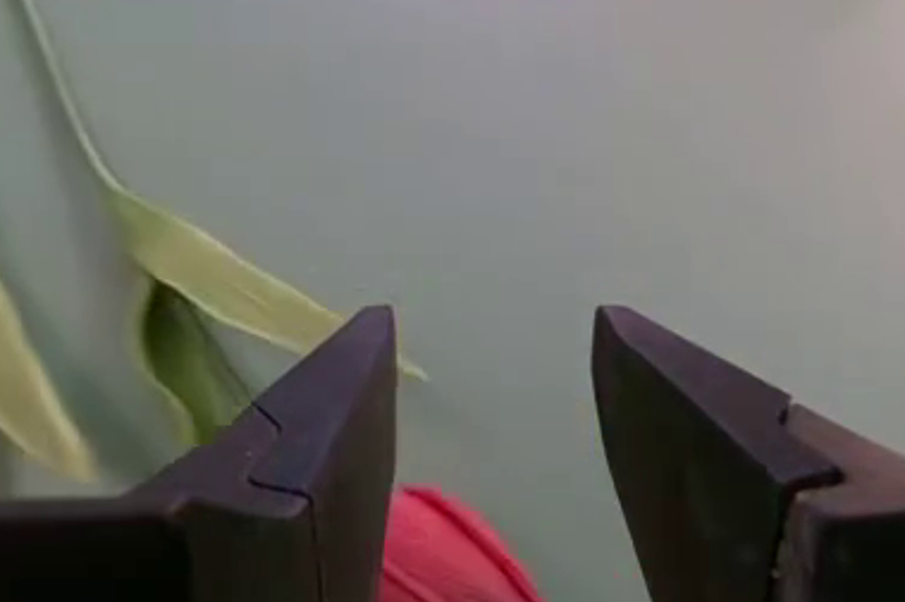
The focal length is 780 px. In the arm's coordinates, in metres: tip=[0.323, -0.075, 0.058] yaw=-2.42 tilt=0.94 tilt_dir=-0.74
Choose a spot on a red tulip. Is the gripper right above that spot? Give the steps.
Red tulip: at (447, 560)
Spot straight below the gripper: (531, 459)
Error right in the picture ≈ -0.016 m
Error up in the picture ≈ -0.021 m
Picture right, in the arm's axes = (cos(yaw), sin(yaw)) = (cos(-2.42), sin(-2.42)) = (-0.751, -0.661)
Picture up, in the arm's axes = (-sin(yaw), cos(yaw)) = (0.661, -0.751)
Move = error right × picture right + error up × picture up = -0.016 × (-0.751, -0.661) + (-0.021) × (0.661, -0.751) = (-0.002, 0.026) m
New position = tip + move = (0.323, -0.075) + (-0.002, 0.026) = (0.321, -0.049) m
Distance to move = √((-0.002)² + 0.026²) = 0.026 m
Lined up (within 0.02 m)? 0.026 ≥ 0.02, so no
